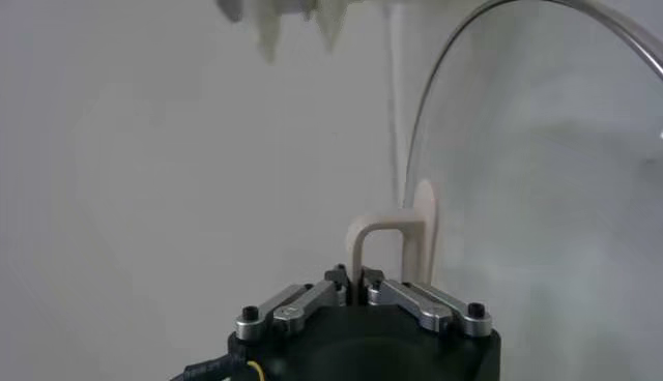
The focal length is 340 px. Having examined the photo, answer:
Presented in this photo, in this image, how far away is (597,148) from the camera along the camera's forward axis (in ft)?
0.594

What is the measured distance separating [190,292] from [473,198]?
504 mm

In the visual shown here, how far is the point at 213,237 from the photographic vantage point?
1.947ft

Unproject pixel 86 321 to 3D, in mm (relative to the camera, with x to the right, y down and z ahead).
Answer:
(-432, 222, 585)

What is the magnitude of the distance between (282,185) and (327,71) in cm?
21.2

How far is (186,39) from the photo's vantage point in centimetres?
55.9

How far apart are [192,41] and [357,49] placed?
0.911 ft

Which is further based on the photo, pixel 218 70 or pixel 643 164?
pixel 218 70

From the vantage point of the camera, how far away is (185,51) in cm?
56.0

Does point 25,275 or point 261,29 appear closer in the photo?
point 261,29

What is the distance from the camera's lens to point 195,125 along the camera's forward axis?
57.3 centimetres

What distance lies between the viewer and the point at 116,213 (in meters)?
0.574

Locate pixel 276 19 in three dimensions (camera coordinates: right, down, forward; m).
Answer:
(-0.048, -0.143, 0.277)

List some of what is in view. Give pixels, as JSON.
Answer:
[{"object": "glass", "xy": [539, 156]}]

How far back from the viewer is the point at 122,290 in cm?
58.7

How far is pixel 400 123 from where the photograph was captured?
575 millimetres

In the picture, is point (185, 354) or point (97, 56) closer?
point (97, 56)

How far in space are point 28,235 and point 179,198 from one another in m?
0.256
